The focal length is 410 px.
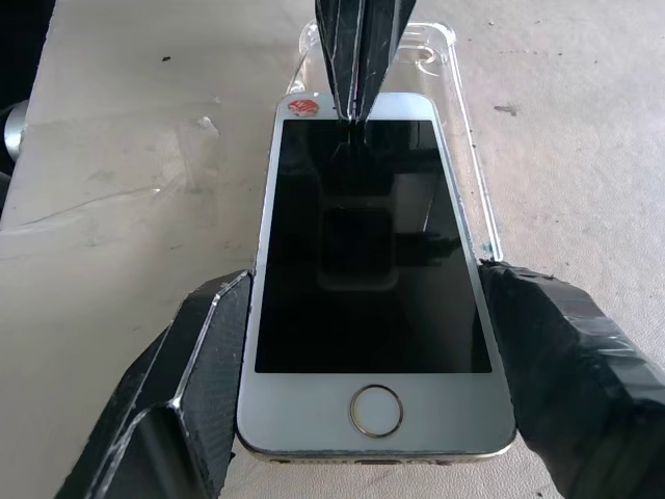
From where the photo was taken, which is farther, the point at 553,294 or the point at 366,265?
the point at 366,265

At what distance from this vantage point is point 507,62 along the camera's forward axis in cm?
16.8

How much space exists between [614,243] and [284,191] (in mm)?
102

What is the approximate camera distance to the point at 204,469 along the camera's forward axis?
6.6cm

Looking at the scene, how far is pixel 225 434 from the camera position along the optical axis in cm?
7.6

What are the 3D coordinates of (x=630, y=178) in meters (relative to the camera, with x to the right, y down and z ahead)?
(0.102, -0.024, 0.138)

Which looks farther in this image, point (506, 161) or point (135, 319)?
point (506, 161)

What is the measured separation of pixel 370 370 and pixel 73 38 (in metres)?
0.19

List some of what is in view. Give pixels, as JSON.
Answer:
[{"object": "clear plastic phone case", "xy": [457, 104]}]

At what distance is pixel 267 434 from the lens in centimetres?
7.7

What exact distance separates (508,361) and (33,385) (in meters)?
0.12

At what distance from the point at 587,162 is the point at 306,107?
99 mm

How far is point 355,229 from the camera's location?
0.353 ft

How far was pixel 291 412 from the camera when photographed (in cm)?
7.9

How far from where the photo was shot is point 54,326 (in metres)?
0.11

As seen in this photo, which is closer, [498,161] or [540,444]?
[540,444]

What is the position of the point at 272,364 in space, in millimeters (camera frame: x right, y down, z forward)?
(-11, 24, 85)

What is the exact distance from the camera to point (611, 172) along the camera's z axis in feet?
0.46
